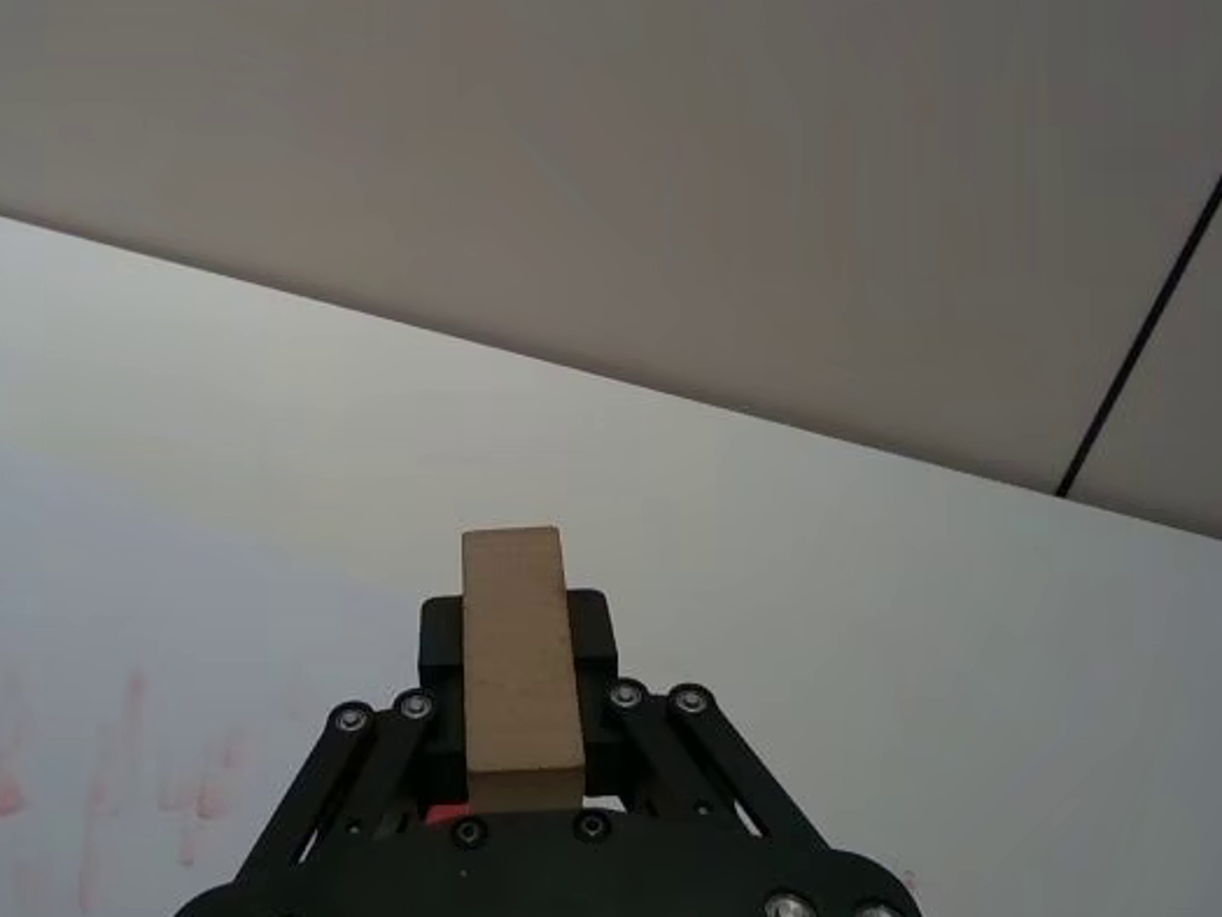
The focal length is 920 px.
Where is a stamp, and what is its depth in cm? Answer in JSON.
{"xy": [521, 654], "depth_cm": 14.7}
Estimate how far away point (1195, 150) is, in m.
0.33
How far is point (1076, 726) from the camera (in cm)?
30.1
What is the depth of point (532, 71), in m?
0.40
